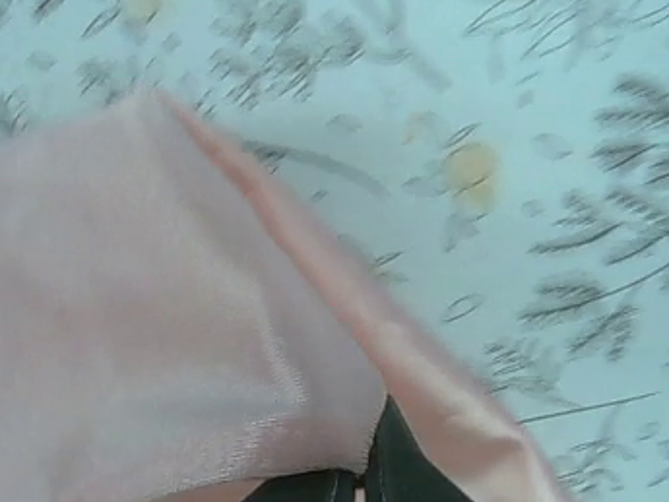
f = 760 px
Aligning the TCP with the pale salmon cloth at pixel (82,324) requires a shift to the left.
The z-distance from the camera to the pale salmon cloth at pixel (82,324) is 0.19 m.
